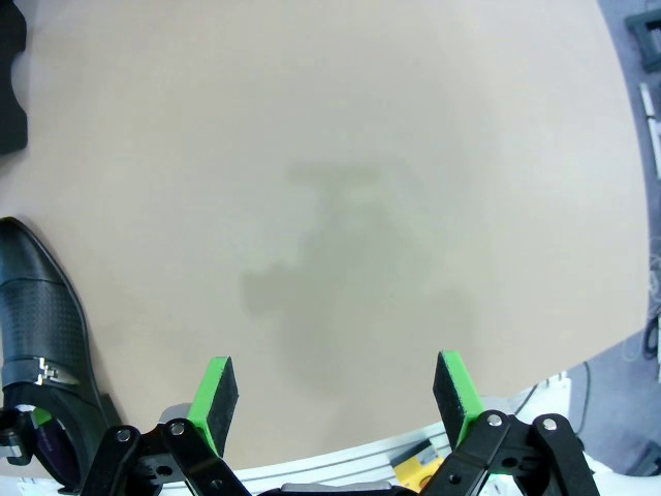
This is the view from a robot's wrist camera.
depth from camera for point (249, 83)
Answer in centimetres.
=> Looks like 31.0 cm.
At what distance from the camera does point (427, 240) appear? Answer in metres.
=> Around 0.349 m.
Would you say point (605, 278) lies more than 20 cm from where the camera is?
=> yes
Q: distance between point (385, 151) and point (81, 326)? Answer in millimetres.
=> They're about 333 mm apart.
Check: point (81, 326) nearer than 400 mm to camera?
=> yes
